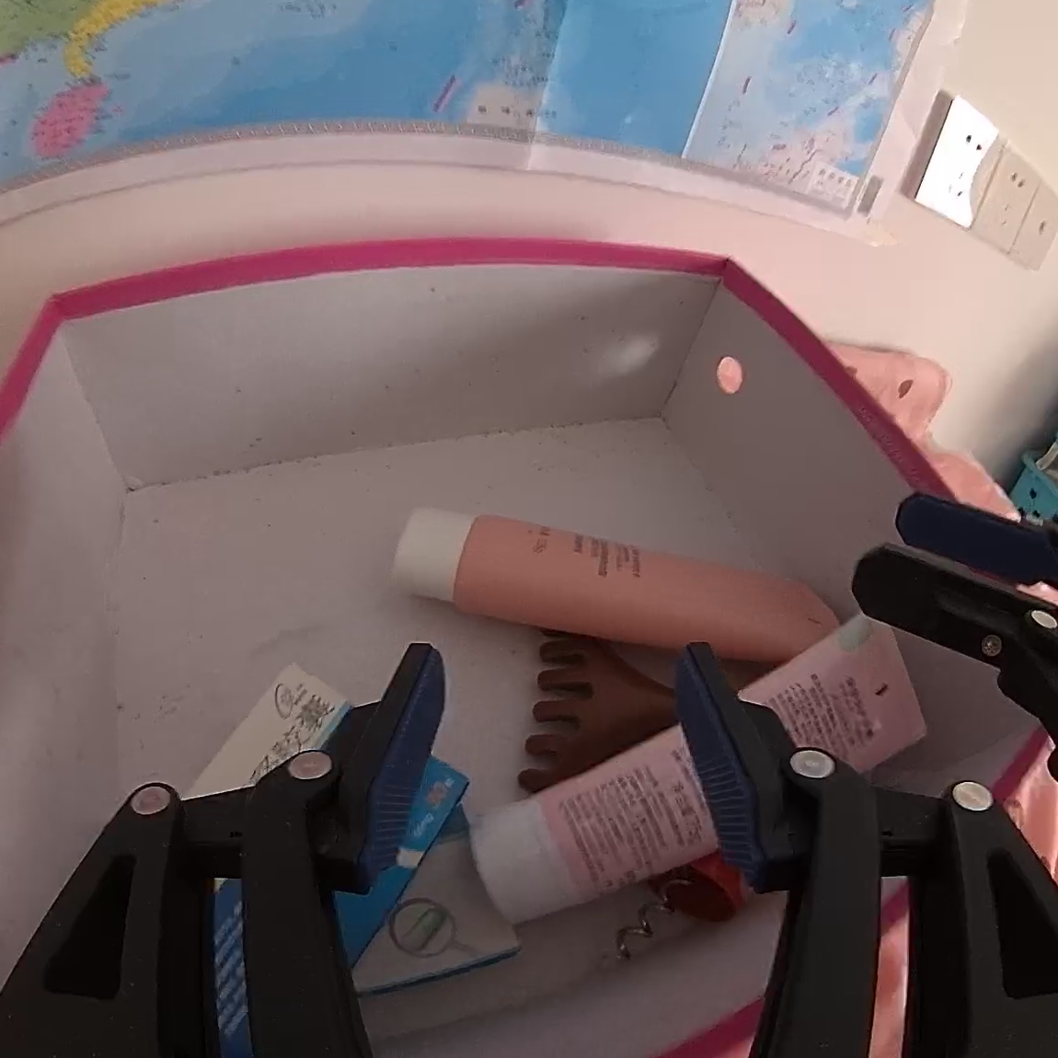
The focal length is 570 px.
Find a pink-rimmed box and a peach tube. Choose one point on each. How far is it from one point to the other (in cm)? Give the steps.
Pink-rimmed box: pixel (207, 451), depth ~ 21.3 cm
Peach tube: pixel (499, 568), depth ~ 19.0 cm
Offset across the image ~ 14.2 cm
Depth offset = 21.3 - 19.0 = 2.3 cm
Distance = sqrt(offset across the image**2 + depth offset**2) = sqrt(14.2**2 + 2.3**2) = 14.4 cm
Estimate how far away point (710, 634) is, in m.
0.19
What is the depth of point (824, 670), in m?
0.15
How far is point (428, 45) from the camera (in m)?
0.16
